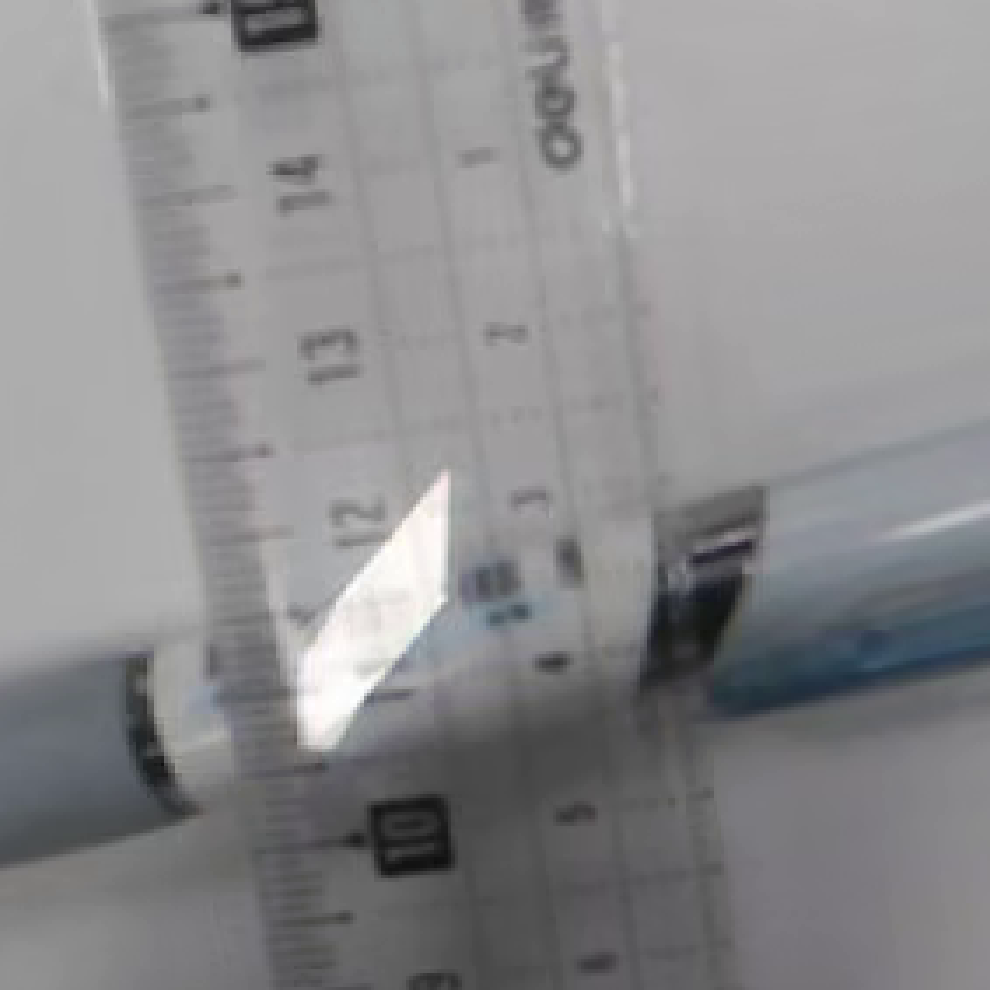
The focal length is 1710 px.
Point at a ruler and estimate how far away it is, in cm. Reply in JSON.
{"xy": [372, 141], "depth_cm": 9.9}
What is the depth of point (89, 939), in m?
0.124
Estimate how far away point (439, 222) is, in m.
0.101
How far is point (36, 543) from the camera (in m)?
0.117
